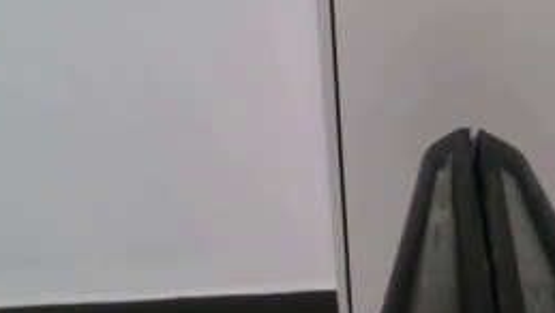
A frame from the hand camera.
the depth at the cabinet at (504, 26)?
The cabinet at (504, 26) sits about 43.7 centimeters away.
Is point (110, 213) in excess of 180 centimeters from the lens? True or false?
False.
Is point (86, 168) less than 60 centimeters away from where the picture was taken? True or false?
False.
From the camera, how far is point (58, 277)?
Roughly 99.9 centimeters from the viewpoint.
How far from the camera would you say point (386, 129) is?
48.9 centimeters, roughly.
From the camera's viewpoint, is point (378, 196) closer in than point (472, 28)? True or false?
False.
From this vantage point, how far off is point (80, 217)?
92.8 centimeters from the camera.
